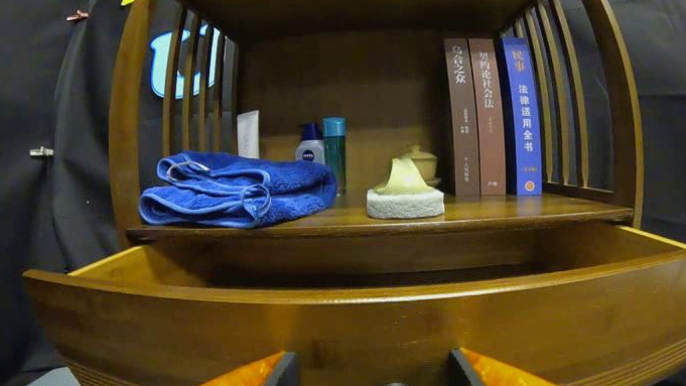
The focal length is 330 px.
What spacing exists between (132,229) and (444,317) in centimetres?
30.7

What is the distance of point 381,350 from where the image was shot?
0.423 feet

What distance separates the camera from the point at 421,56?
57.5 centimetres

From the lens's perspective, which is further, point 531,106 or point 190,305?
point 531,106

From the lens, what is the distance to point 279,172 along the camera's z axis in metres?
0.324

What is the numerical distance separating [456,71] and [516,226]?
0.287 m

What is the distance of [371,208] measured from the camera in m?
0.297

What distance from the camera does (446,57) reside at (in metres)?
0.423

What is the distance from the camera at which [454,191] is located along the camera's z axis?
1.472ft

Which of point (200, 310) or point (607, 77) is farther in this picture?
point (607, 77)

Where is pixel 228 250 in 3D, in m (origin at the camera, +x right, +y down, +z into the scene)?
(-0.160, 0.087, 0.431)

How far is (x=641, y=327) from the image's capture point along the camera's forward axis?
0.115 metres

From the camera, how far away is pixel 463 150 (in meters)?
0.430

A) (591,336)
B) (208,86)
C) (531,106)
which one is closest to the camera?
(591,336)

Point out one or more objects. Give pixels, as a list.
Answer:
- folded blue towel (235, 191)

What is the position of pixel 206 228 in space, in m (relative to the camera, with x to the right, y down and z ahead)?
(-0.126, 0.035, 0.283)

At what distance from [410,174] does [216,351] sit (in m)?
0.230

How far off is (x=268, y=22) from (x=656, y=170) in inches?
38.15
